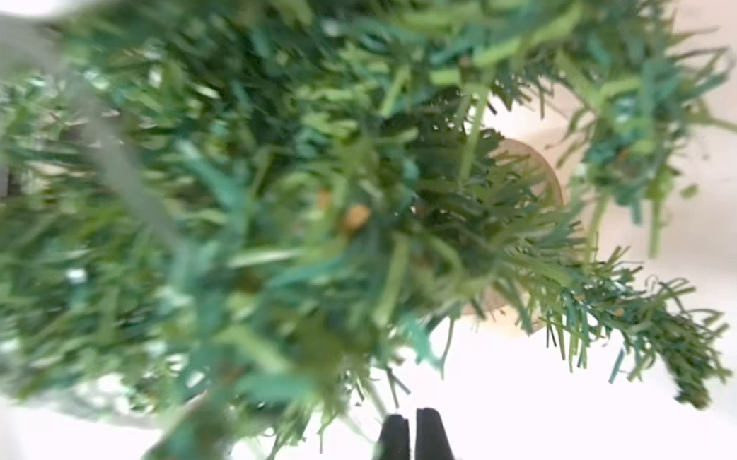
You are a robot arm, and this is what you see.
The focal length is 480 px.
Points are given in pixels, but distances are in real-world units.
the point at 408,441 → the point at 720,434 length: 19 centimeters
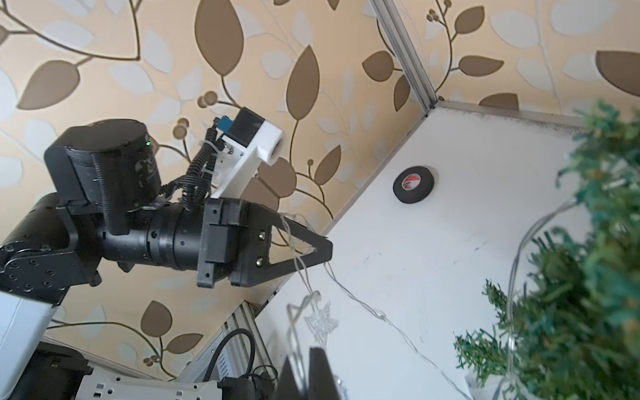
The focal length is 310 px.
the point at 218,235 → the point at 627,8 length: 57 centimeters
